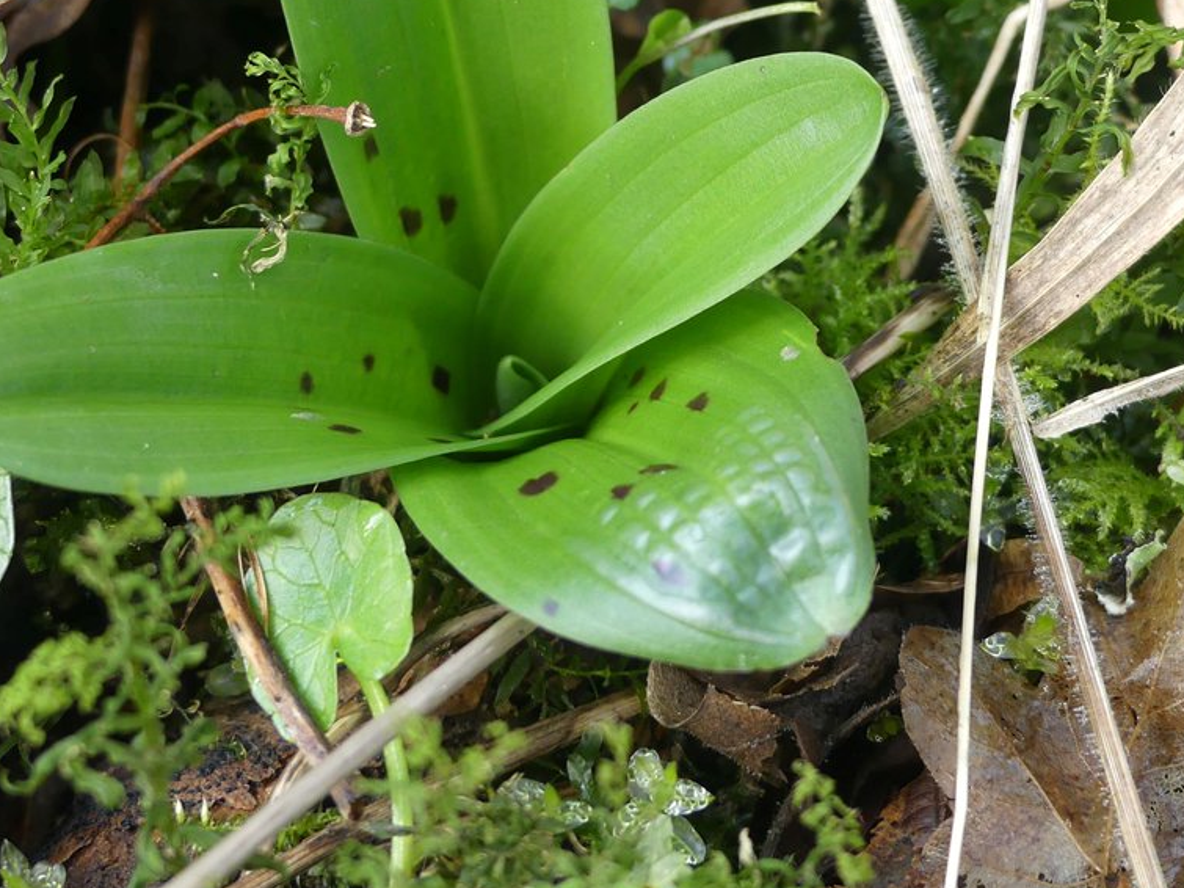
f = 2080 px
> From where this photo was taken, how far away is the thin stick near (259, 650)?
Estimated at 168 mm.
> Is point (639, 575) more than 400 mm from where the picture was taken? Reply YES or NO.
NO
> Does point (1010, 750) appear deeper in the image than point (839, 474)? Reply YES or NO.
YES
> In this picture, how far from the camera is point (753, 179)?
That's 169 mm.
